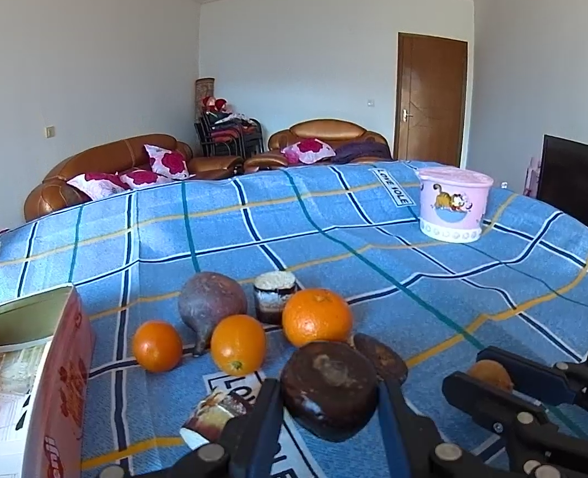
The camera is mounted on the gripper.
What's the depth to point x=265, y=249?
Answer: 37 centimetres
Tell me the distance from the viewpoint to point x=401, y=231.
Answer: 43 centimetres
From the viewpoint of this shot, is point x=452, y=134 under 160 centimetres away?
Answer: No
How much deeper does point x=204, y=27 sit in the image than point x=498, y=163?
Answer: 84 centimetres
